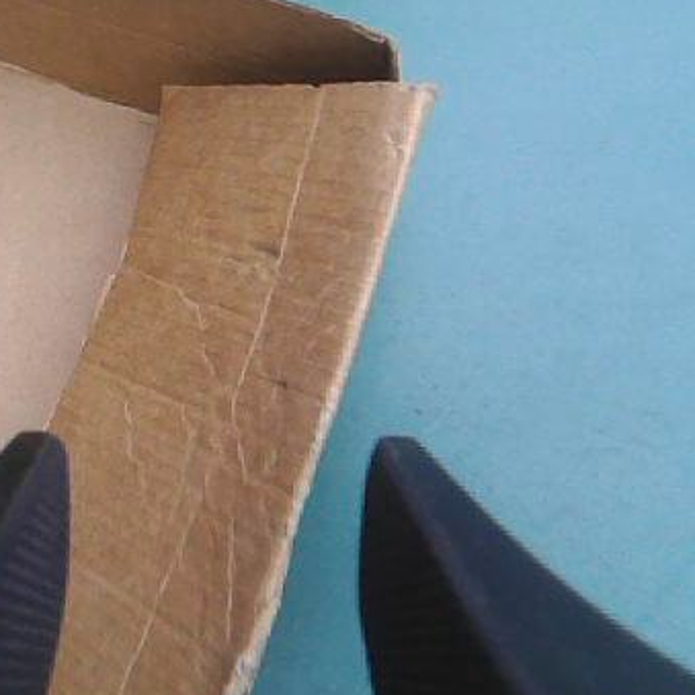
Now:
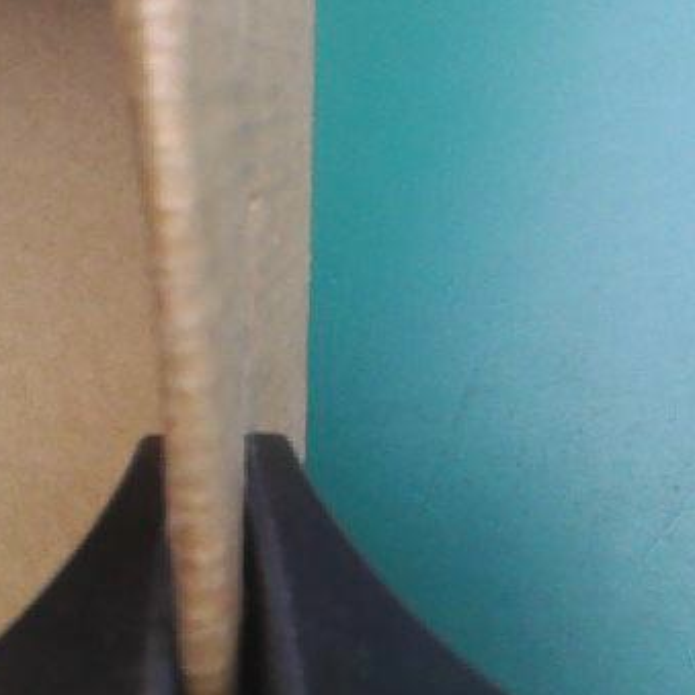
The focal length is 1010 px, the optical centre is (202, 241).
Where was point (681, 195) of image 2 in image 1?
[474, 77]
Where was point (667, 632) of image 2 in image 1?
hidden
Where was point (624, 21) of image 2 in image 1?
out of view
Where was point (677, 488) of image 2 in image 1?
[409, 415]
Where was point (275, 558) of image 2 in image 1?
on the gripper
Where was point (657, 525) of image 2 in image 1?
hidden
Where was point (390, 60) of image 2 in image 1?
out of view
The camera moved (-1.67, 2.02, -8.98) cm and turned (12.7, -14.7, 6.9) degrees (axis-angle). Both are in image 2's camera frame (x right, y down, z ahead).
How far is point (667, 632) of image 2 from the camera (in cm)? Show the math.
Match in image 1: hidden, so can't triangulate
Depth ≈ 34.9 cm
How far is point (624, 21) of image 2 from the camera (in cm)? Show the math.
Match in image 1: out of view, so can't triangulate
Depth ≈ 42.9 cm
